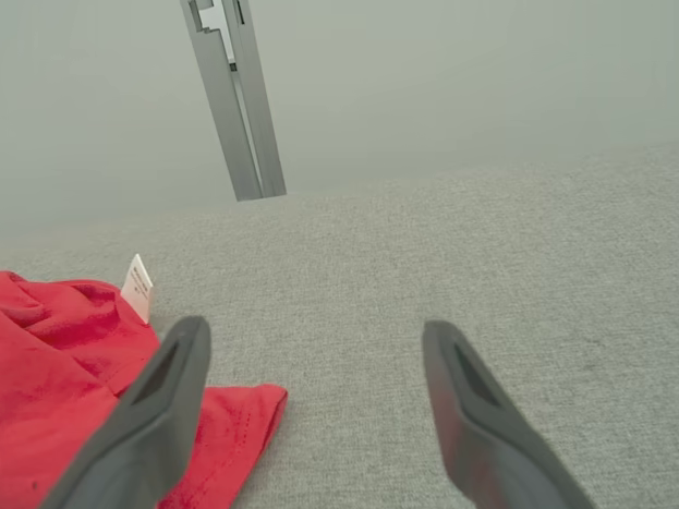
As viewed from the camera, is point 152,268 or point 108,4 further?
point 108,4

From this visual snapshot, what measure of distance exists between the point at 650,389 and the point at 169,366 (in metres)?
0.209

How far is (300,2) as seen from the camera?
0.655m

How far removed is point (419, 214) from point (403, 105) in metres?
0.370

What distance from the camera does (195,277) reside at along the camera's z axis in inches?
13.51

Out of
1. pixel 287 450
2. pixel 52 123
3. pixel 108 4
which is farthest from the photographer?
pixel 52 123

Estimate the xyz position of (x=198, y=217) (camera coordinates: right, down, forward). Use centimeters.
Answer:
(-11.7, -3.1, 44.3)

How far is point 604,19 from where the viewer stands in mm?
669

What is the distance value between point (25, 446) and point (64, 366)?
38 millimetres

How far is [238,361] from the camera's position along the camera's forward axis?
266mm

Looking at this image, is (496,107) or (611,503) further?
(496,107)

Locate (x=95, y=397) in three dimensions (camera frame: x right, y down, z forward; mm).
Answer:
(-107, 63, 225)

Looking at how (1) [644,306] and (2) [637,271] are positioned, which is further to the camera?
(2) [637,271]

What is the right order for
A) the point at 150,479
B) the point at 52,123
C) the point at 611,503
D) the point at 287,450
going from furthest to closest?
the point at 52,123, the point at 287,450, the point at 611,503, the point at 150,479

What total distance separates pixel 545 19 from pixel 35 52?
632mm

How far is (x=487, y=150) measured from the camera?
0.745 meters

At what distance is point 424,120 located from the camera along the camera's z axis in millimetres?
725

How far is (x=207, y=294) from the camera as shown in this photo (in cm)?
32.2

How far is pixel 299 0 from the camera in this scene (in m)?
0.654

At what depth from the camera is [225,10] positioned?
25.94 inches

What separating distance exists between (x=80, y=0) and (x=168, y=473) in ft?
2.386

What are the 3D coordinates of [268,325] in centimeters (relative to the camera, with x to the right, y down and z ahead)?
(-3.8, 3.9, 28.8)

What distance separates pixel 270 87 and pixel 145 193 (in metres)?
0.242
